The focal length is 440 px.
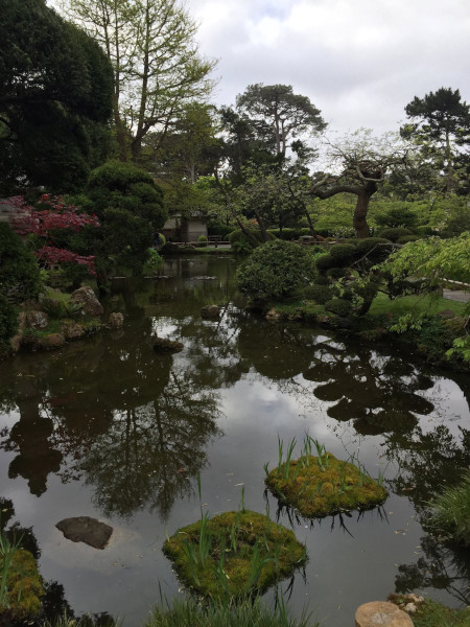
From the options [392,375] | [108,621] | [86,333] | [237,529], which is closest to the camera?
[108,621]

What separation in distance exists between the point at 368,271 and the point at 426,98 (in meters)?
28.9

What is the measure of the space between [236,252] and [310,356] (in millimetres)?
22790

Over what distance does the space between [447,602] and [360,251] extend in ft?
26.6

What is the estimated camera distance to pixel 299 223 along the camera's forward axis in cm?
2773

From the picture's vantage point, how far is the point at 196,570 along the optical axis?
362cm

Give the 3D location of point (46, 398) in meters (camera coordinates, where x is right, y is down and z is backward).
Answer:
(-3.17, 1.43, -7.35)

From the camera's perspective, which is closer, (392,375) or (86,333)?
(392,375)

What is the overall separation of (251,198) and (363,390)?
13.0 metres

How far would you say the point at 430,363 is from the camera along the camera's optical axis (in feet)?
29.3

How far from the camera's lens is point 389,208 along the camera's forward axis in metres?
20.1

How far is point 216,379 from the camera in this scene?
8.37m

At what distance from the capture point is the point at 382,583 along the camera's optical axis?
11.8 ft

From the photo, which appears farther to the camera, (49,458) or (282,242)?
(282,242)

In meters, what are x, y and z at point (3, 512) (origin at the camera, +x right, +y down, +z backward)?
(-2.40, 2.06, -4.53)

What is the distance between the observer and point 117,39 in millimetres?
21281

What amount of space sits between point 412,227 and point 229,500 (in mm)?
17814

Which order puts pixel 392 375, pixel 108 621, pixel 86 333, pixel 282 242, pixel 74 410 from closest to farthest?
pixel 108 621, pixel 74 410, pixel 392 375, pixel 86 333, pixel 282 242

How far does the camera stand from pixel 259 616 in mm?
2686

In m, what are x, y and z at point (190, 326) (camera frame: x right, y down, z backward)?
(-1.24, 0.37, -12.27)

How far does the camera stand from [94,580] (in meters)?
3.66

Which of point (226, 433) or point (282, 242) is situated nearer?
point (226, 433)

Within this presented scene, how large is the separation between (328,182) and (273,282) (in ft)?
11.0
